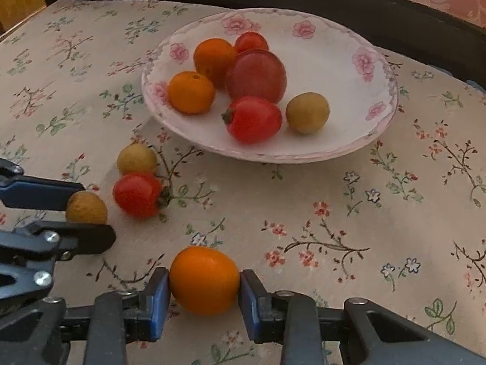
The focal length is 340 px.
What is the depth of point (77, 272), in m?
0.185
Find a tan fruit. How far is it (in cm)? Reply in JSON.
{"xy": [308, 111], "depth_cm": 19.9}
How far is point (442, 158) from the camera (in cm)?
19.8
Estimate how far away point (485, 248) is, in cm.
15.7
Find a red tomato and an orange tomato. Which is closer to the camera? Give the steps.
Red tomato: pixel (253, 119), depth ≈ 19.6 cm
Orange tomato: pixel (203, 277), depth ≈ 13.1 cm
Depths: 13.1 < 19.6
Answer: orange tomato
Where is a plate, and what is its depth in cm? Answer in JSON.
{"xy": [329, 60], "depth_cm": 25.0}
